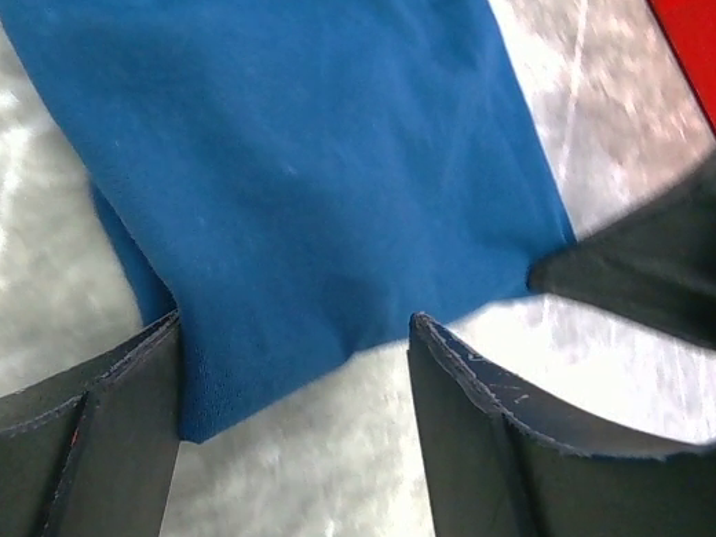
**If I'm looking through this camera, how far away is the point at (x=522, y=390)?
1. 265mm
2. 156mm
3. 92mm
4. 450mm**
3

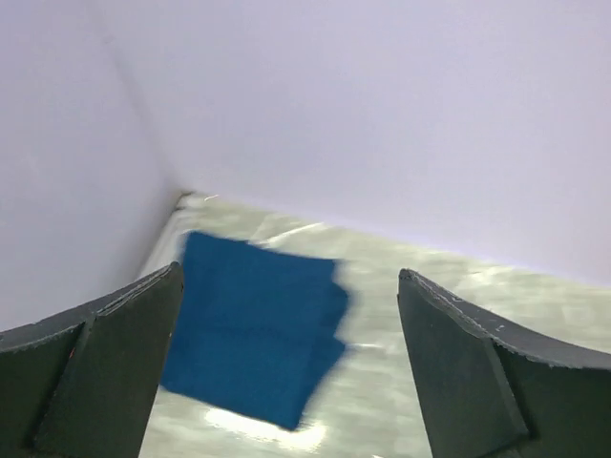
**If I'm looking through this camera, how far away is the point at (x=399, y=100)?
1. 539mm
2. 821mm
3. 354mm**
3

